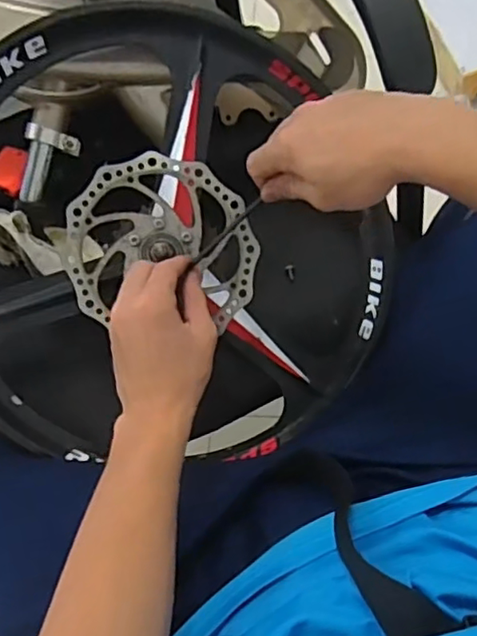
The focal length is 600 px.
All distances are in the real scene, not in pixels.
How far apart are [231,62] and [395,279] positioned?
23.8 cm

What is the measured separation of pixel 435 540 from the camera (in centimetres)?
36.5

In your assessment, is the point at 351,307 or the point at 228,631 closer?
the point at 228,631

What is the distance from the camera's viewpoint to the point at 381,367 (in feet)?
1.844

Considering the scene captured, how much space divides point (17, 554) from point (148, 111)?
0.420 m

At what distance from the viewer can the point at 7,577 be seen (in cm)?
47.8

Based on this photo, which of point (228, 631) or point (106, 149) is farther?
point (106, 149)

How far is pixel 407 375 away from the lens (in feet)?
1.816

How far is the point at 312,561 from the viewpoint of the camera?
381 millimetres

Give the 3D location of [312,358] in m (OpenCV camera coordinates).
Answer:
(0.073, 0.041, 0.588)

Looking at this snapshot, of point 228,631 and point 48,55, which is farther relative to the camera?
point 48,55

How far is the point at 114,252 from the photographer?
51.4 cm

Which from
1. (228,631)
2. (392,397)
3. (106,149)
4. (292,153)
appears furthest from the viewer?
(106,149)

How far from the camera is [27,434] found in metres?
0.554

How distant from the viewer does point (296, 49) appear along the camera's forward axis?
61.7cm

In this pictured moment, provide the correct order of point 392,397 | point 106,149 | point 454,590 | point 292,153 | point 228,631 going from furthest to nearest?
point 106,149 → point 392,397 → point 292,153 → point 228,631 → point 454,590

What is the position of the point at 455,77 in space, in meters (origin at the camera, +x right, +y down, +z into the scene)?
(0.425, -0.461, 1.219)

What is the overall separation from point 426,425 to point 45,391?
352 mm

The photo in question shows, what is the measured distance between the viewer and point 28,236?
0.579m

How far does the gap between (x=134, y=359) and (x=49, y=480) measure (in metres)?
0.174

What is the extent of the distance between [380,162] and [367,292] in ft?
0.709

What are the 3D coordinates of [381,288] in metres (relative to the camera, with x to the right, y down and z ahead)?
(0.136, -0.026, 0.572)

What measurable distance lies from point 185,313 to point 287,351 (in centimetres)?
15.1
